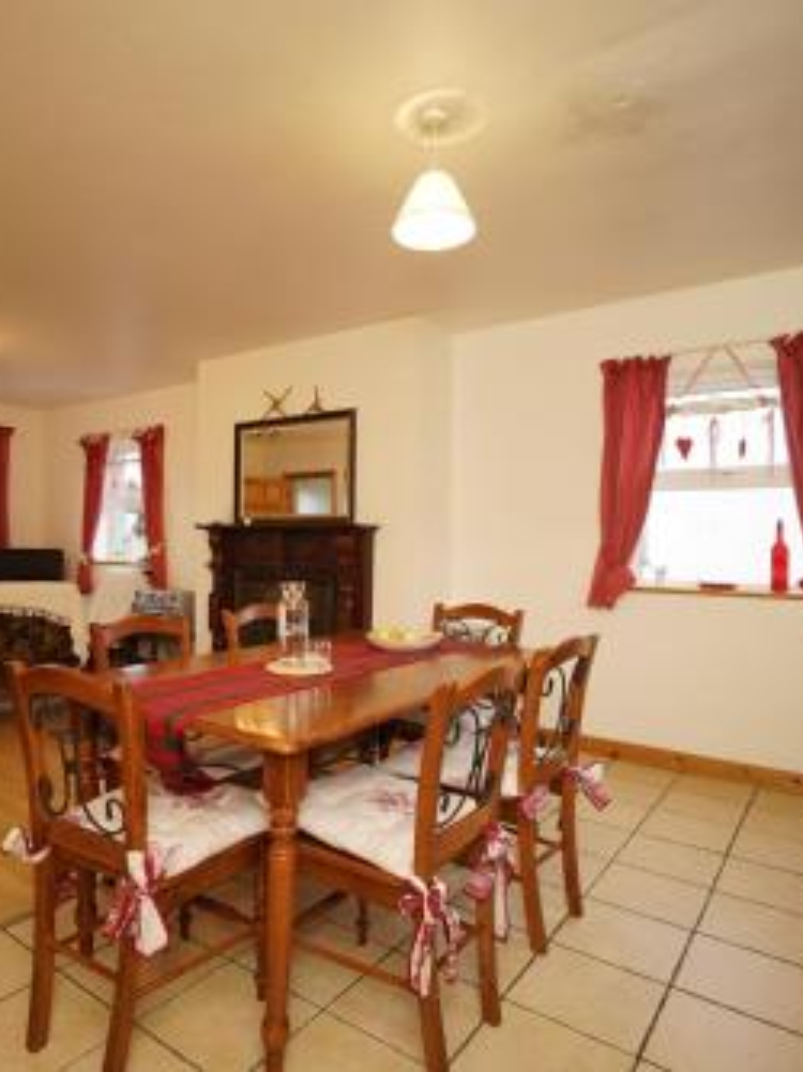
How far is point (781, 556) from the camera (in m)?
3.199
